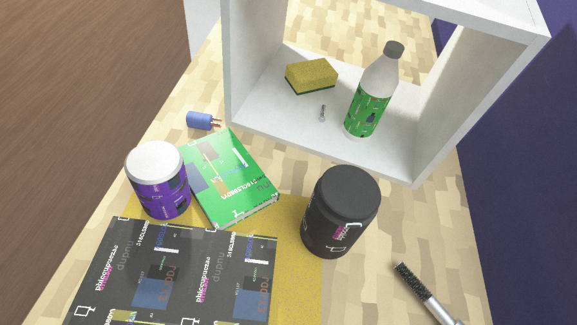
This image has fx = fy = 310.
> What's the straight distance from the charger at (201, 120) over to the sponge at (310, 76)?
25.1cm.
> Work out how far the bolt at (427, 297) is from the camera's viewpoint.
43.9cm.
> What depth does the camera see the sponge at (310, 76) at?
66.0cm.
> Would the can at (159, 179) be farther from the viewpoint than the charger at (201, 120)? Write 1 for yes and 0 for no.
0
